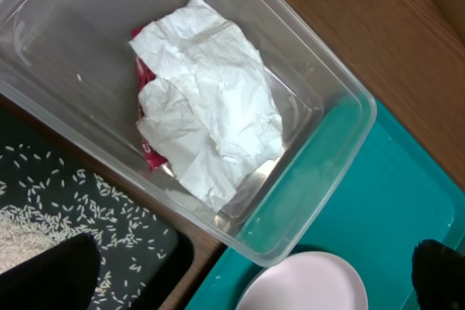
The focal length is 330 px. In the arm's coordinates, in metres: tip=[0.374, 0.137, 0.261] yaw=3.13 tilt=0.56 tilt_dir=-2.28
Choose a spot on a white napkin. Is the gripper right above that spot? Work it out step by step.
White napkin: at (210, 124)
Where the gripper would land: (167, 163)
Offset right in the image ≈ 0.038 m
Offset up in the image ≈ 0.035 m
Image right, in the arm's axes = (cos(yaw), sin(yaw)) = (cos(3.13), sin(3.13)) = (-1.000, 0.012)
Image up, in the arm's axes = (-sin(yaw), cos(yaw)) = (-0.012, -1.000)
Move = offset right × image right + offset up × image up = 0.038 × (-1.000, 0.012) + 0.035 × (-0.012, -1.000) = (-0.038, -0.035) m
New position = tip + move = (0.374, 0.137) + (-0.038, -0.035) = (0.336, 0.102) m
Distance to move = √((-0.038)² + (-0.035)²) = 0.052 m
Lined up (within 0.02 m)? 0.052 ≥ 0.02, so no
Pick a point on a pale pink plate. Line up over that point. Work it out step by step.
Pale pink plate: at (309, 287)
Where the gripper would land: (167, 163)
Offset right in the image ≈ 0.178 m
Offset up in the image ≈ -0.169 m
Image right, in the arm's axes = (cos(yaw), sin(yaw)) = (cos(3.13), sin(3.13)) = (-1.000, 0.012)
Image up, in the arm's axes = (-sin(yaw), cos(yaw)) = (-0.012, -1.000)
Move = offset right × image right + offset up × image up = 0.178 × (-1.000, 0.012) + (-0.169) × (-0.012, -1.000) = (-0.176, 0.171) m
New position = tip + move = (0.374, 0.137) + (-0.176, 0.171) = (0.198, 0.308) m
Distance to move = √((-0.176)² + 0.171²) = 0.245 m
Lined up already (within 0.02 m)? 0.245 ≥ 0.02, so no
